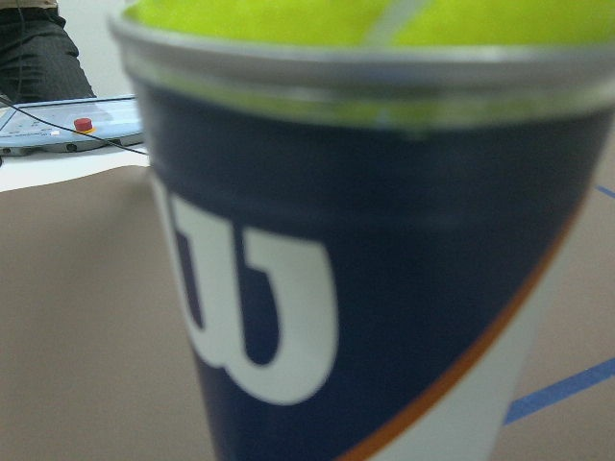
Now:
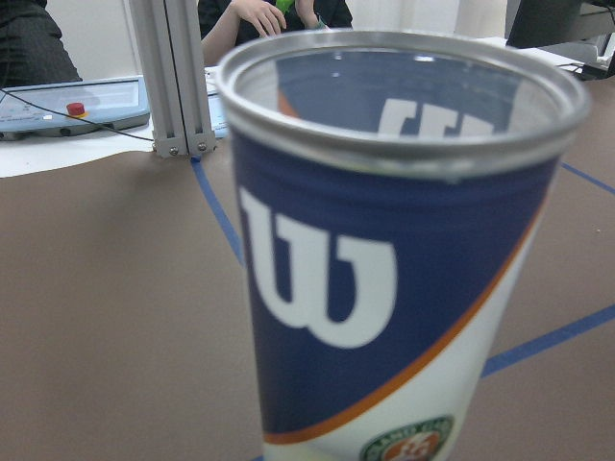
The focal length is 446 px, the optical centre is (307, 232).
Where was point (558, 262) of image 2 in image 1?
[584, 291]
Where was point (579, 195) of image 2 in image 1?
[606, 217]
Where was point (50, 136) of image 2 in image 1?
[57, 152]
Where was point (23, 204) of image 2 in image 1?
[10, 219]
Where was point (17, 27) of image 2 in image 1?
[34, 45]
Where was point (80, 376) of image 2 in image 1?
[40, 412]
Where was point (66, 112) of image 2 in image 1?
[73, 128]
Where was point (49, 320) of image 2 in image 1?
[17, 346]
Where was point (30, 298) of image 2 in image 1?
[0, 321]
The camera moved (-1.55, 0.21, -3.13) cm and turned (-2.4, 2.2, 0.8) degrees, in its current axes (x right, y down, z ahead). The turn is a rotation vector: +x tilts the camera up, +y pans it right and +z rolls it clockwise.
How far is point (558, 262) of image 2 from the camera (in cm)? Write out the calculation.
In image 1: (584, 291)
Lens distortion: small
Without the rotation = (584, 291) rotated by (2.4, -2.2, -0.8) degrees = (560, 267)
Parallax in y = 267 − 262 = 5 px, too small to triangulate
Estimated depth ≈ 37.3 cm
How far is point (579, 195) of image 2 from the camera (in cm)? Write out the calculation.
In image 1: (606, 217)
Lens distortion: small
Without the rotation = (606, 217) rotated by (2.4, -2.2, -0.8) degrees = (582, 195)
Parallax in x = 582 − 579 = 3 px, too small to triangulate
Estimated depth ≈ 46.1 cm
